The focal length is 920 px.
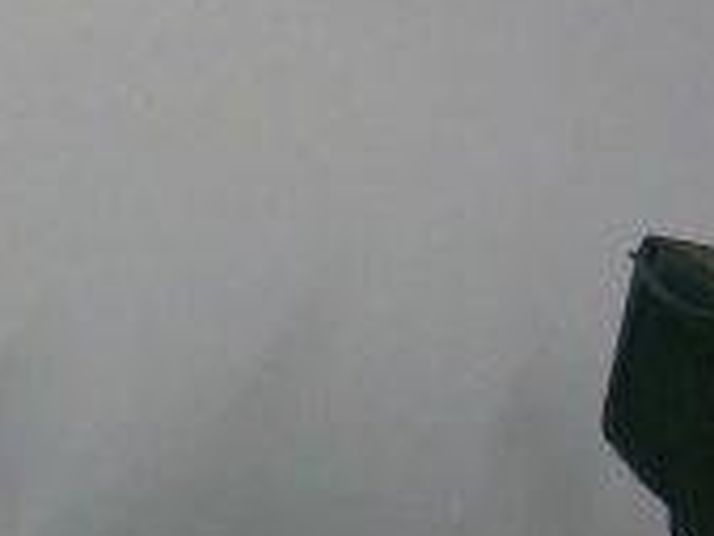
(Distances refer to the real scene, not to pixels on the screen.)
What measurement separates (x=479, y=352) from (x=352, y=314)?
0.021 m

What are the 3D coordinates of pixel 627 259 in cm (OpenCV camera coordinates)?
(4.1, -0.1, 15.4)

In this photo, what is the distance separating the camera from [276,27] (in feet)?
0.662

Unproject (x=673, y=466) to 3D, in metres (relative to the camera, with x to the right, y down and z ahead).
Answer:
(0.030, 0.019, 0.095)

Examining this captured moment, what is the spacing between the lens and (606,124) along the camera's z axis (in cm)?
17.4

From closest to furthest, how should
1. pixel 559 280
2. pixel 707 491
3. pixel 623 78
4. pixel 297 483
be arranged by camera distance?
pixel 707 491 < pixel 297 483 < pixel 559 280 < pixel 623 78

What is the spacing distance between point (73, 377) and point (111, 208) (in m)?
0.039

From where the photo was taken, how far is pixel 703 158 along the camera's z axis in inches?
6.57

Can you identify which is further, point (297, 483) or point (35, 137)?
point (35, 137)

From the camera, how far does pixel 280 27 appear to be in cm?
20.1

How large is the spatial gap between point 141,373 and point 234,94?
0.068 m

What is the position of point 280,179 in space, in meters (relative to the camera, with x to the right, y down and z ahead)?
(-0.015, -0.016, 0.172)

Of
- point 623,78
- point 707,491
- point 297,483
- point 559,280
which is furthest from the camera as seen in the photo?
point 623,78

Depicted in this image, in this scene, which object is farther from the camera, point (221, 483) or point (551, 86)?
point (551, 86)

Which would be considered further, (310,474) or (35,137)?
(35,137)

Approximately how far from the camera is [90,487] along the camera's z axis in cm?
13.2

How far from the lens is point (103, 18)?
21.1 centimetres

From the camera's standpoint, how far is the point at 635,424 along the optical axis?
0.326 feet

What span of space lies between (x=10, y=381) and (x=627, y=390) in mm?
97

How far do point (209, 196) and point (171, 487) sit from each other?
60mm

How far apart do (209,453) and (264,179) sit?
2.28 inches

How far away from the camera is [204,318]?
0.152 meters

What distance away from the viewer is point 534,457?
0.132 m
